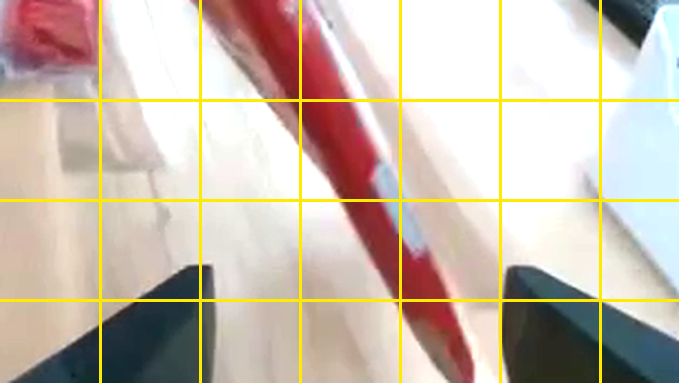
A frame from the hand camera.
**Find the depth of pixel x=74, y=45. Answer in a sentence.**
That's 12 inches.

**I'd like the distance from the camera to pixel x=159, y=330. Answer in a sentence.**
That's 3 inches.

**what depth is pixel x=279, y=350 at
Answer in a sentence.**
Its depth is about 9 inches.

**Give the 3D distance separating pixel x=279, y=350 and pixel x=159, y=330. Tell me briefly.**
Somewhere around 6 inches.

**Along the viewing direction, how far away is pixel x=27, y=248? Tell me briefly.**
9 inches or so.

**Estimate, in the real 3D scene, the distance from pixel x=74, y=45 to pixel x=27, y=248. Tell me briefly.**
Somewhere around 4 inches.

